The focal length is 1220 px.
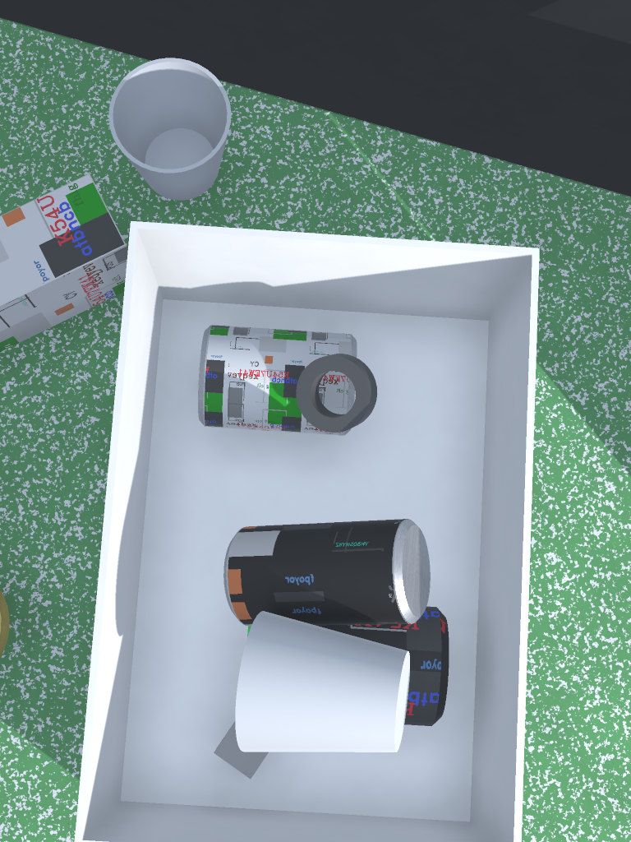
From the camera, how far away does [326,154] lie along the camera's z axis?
963mm

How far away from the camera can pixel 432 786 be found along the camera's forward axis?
88.1 centimetres

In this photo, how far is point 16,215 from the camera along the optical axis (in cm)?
85.0

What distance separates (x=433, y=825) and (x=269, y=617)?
0.21 m

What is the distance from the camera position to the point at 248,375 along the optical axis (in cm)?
85.3

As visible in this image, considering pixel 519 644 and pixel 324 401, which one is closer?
pixel 519 644

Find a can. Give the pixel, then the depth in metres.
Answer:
[329,572], 0.761 metres

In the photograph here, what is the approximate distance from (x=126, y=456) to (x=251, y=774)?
9.52 inches

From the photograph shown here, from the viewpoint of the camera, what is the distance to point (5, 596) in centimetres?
89.9

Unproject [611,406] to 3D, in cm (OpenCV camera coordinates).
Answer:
(22.7, -1.1, 93.5)

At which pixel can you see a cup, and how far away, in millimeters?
(172, 125), 955 millimeters

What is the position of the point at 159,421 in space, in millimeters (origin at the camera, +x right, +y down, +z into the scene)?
(-117, 0, 921)

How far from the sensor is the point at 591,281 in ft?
3.12

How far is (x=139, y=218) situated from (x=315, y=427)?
226 millimetres

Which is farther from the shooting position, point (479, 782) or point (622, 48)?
point (622, 48)

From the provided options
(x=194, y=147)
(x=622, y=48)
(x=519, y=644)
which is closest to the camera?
(x=519, y=644)

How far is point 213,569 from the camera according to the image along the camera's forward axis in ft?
2.96

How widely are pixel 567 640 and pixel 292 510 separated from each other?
0.739 ft

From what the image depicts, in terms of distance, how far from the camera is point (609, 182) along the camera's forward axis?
1.53m
